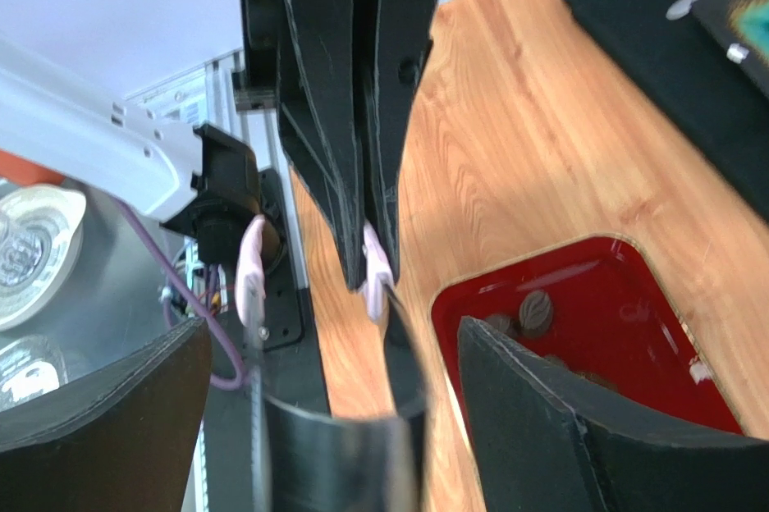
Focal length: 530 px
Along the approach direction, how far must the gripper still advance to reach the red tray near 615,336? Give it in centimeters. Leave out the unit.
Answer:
12.8
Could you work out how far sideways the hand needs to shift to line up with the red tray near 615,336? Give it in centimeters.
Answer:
20.8 to the right
